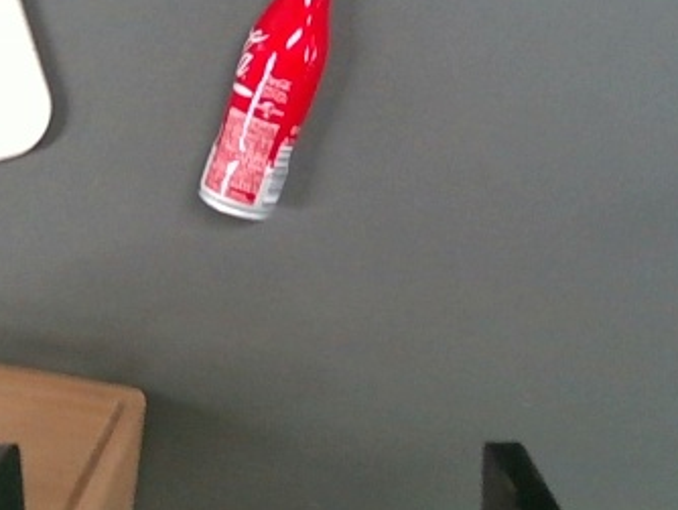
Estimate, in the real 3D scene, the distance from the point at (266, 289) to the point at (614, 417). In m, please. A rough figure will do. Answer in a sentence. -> Taking depth into account, the point at (266, 289) and the point at (614, 417) are 0.28 m apart.
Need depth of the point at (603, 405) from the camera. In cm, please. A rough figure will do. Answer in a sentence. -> The distance from the camera to the point at (603, 405) is 61 cm.
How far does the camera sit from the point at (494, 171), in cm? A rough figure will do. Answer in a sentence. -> Relative to the camera, the point at (494, 171) sits at a depth of 55 cm.
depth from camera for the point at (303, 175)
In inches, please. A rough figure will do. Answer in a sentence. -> Relative to the camera, the point at (303, 175) sits at a depth of 21 in.
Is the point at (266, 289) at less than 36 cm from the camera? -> Nope
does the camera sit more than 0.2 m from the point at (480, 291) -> Yep
